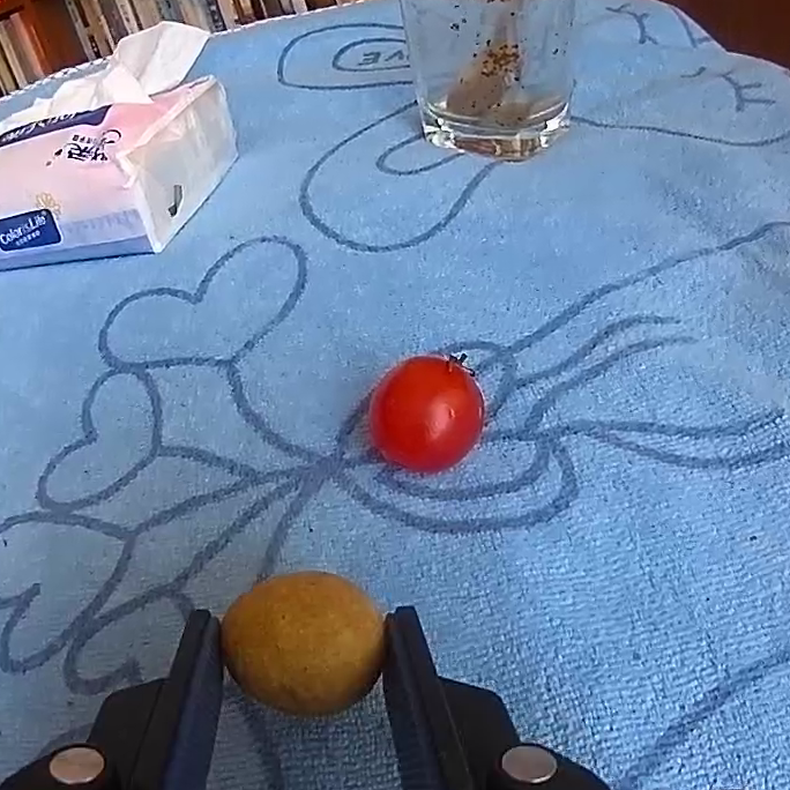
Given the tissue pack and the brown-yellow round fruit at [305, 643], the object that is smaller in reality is the brown-yellow round fruit.
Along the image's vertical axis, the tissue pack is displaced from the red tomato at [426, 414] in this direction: up.
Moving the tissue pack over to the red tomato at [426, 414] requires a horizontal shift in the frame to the right.
